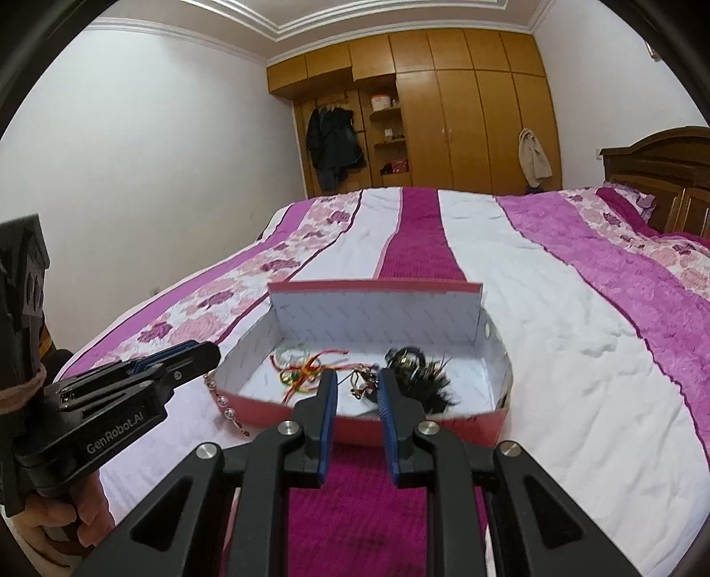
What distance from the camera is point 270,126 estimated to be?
2358 millimetres

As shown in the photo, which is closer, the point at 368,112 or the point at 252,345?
the point at 252,345

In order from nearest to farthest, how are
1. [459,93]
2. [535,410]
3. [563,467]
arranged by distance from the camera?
1. [563,467]
2. [535,410]
3. [459,93]

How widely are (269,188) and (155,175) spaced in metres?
1.351

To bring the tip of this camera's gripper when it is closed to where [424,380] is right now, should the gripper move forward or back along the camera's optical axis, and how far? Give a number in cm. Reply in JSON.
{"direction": "forward", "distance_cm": 9.2}

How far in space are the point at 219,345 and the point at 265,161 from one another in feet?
8.636

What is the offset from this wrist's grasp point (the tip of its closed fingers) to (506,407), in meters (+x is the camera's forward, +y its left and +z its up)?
(0.034, -0.107, -0.035)

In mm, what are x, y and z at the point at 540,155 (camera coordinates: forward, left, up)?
(1783, -1706, 1404)

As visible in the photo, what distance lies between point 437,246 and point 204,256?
1.782 meters

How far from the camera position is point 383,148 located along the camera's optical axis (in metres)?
2.685

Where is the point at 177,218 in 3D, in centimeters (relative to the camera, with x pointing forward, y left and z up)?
(152.9, 123.9, 62.5)

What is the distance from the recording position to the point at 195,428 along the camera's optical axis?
0.227 metres

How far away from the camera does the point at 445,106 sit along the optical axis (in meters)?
1.906

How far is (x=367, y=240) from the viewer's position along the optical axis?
84.3cm

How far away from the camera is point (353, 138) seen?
2.667m

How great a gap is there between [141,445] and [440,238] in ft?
2.794

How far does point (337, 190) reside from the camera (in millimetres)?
3076

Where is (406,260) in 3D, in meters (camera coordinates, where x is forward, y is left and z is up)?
(0.609, -0.116, 0.107)

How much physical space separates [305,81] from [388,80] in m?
0.884

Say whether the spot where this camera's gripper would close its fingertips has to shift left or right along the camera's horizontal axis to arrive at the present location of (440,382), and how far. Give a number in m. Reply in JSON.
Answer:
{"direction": "right", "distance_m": 0.078}

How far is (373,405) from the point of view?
0.245 metres

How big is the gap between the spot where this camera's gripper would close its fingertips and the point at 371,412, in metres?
0.123

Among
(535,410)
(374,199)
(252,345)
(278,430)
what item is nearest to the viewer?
(278,430)

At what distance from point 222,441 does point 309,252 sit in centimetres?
64.2

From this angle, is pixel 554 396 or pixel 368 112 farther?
pixel 368 112

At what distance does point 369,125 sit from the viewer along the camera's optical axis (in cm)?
261.1

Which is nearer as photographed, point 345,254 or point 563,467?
point 563,467
